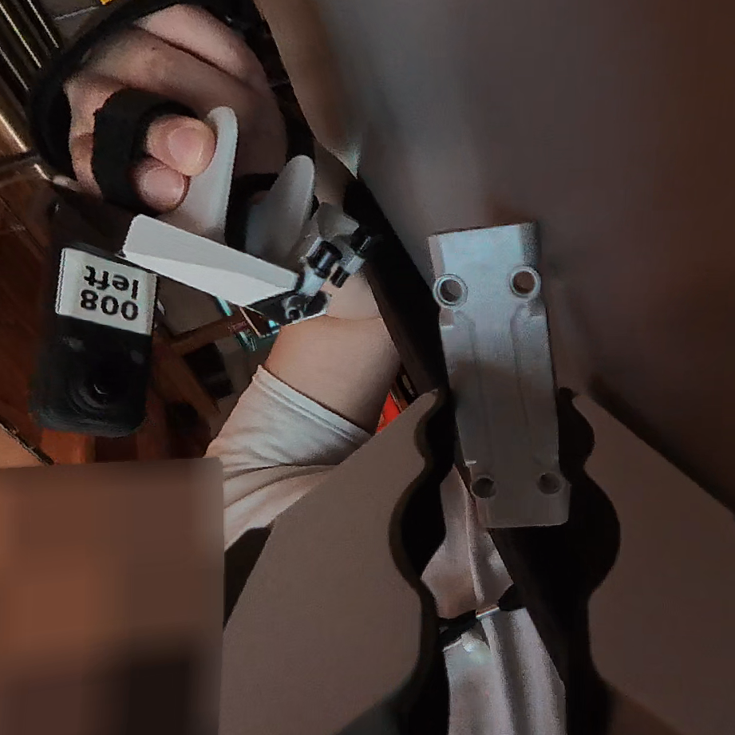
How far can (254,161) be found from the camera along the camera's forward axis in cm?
29.3

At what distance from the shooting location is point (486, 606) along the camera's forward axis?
1.170 ft

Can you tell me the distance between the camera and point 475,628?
1.153ft

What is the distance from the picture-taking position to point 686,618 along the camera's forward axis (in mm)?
69

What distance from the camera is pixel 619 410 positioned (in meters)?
0.127

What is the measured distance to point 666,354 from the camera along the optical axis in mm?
96

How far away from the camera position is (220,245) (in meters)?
0.218

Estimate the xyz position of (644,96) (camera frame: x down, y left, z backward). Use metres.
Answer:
(-0.033, -0.035, -0.079)

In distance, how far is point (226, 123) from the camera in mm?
238

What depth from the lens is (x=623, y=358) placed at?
115 millimetres
